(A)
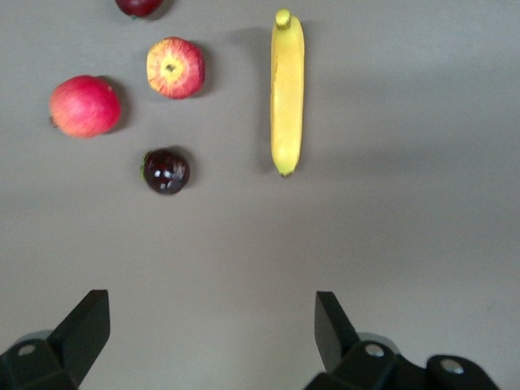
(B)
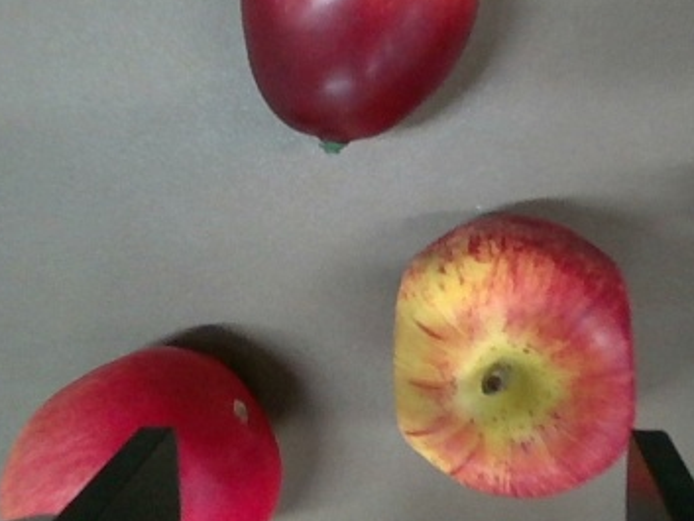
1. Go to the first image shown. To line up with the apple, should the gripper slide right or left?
left
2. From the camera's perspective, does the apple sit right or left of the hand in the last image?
right
